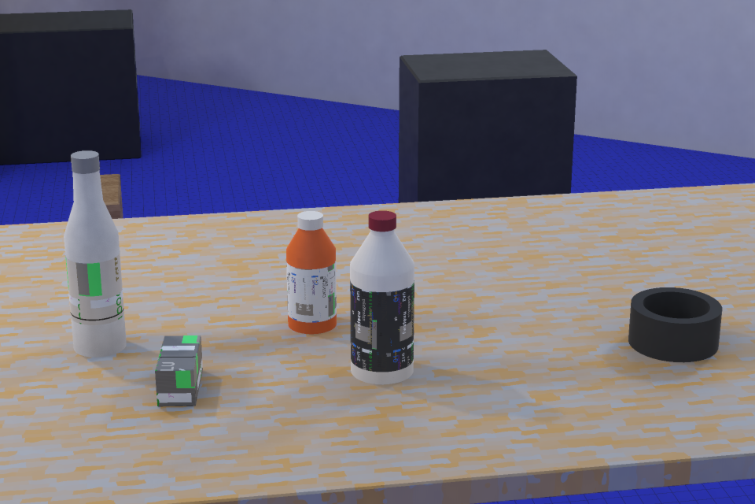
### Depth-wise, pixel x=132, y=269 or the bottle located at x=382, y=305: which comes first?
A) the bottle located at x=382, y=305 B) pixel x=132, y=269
A

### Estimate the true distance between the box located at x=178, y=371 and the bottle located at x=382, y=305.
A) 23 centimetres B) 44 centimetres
A

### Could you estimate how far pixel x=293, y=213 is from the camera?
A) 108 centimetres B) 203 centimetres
B

